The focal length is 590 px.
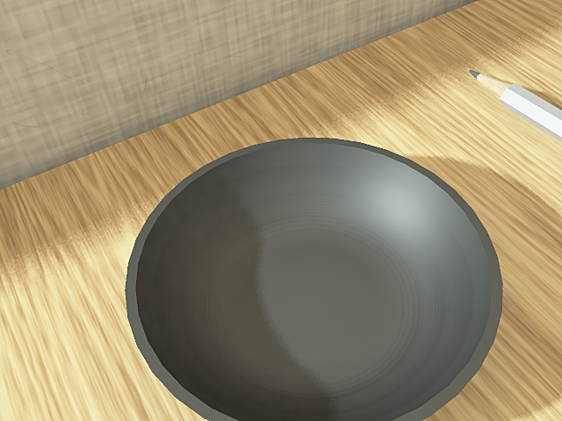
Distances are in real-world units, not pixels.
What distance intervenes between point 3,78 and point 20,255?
0.206 ft

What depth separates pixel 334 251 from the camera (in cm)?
19.9

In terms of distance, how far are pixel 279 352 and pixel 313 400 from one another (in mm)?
19

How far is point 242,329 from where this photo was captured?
0.180 m

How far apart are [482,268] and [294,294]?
0.058 metres

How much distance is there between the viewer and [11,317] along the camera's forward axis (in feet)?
0.626

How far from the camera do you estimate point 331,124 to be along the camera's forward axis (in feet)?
0.813

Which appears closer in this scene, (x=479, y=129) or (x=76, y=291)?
(x=76, y=291)

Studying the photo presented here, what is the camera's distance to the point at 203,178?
0.196 metres

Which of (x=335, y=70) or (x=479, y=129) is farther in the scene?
(x=335, y=70)

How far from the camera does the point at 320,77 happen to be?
27.0 centimetres

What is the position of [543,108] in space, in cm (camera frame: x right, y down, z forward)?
(10.5, -4.1, 23.5)

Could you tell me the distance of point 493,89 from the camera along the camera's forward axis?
0.250 meters

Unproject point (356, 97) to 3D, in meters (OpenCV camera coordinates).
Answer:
(0.034, -0.050, 0.259)

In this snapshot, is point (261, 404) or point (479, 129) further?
point (479, 129)

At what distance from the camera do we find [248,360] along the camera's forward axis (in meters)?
0.173

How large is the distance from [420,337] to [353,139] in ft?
0.317
